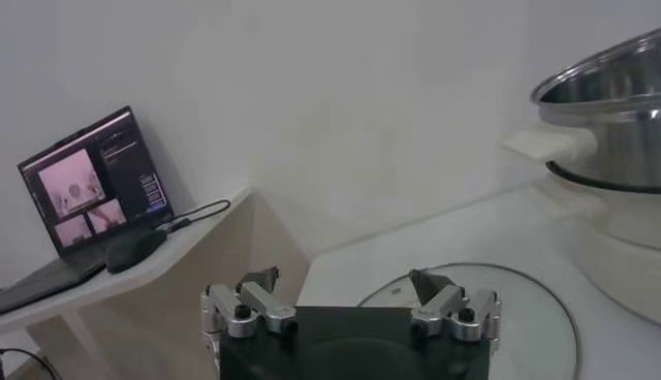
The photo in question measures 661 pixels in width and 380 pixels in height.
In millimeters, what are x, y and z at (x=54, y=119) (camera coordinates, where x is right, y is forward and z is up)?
(-629, 768, 174)

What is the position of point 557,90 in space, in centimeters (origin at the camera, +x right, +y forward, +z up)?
(26.1, 38.9, 12.1)

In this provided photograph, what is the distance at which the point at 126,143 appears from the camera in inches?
28.51

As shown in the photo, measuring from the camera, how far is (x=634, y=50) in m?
0.387

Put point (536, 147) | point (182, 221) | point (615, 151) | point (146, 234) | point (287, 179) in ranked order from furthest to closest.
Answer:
point (287, 179), point (182, 221), point (146, 234), point (536, 147), point (615, 151)

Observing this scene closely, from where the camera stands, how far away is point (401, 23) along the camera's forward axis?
0.589 meters

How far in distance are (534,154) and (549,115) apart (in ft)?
0.163

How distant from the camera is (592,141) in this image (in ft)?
0.883

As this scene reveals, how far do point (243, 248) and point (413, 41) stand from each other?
553 mm

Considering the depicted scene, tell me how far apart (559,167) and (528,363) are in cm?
19.2

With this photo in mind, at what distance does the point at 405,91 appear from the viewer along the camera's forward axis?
2.040ft

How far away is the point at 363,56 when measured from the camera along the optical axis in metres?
0.617

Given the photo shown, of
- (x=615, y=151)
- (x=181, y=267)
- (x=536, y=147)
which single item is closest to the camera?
(x=615, y=151)

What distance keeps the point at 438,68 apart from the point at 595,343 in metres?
0.464

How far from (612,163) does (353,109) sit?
1.460 ft

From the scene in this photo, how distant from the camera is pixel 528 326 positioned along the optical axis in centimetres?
35.8

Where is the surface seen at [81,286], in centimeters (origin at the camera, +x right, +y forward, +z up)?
(-37.2, 50.3, -13.5)

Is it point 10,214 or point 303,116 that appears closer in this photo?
point 303,116

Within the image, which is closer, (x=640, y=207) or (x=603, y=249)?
(x=640, y=207)

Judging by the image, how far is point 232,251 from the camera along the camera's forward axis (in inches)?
30.97

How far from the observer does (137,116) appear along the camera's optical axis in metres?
0.732

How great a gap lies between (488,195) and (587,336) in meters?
0.359

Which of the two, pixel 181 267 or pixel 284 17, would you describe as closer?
pixel 284 17
